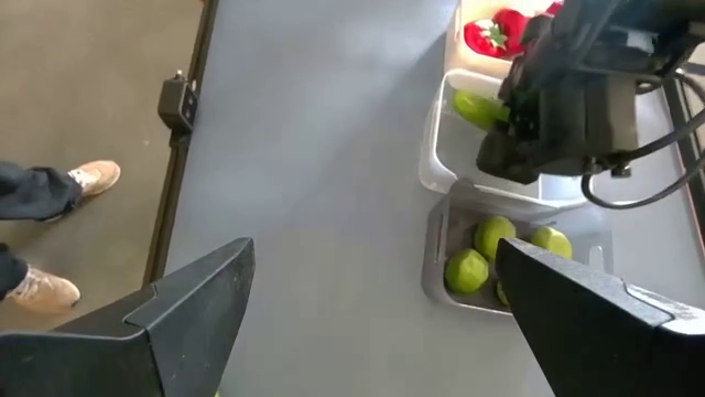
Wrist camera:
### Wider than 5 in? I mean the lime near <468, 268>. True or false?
False.

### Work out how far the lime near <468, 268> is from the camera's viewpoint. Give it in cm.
Around 41.0 cm.

